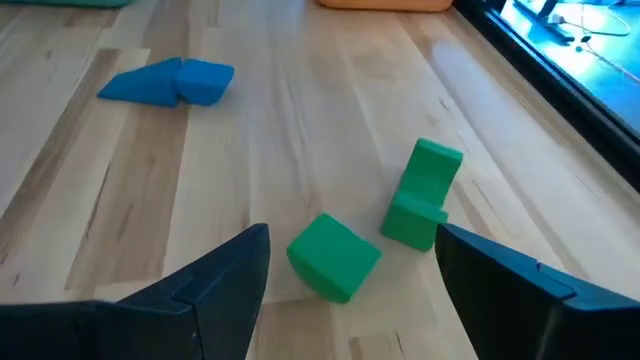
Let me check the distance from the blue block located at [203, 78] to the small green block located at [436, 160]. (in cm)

17.5 centimetres

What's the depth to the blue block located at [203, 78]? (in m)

0.240 metres

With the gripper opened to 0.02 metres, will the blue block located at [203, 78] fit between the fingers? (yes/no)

no

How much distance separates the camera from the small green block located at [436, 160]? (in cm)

19.8 centimetres

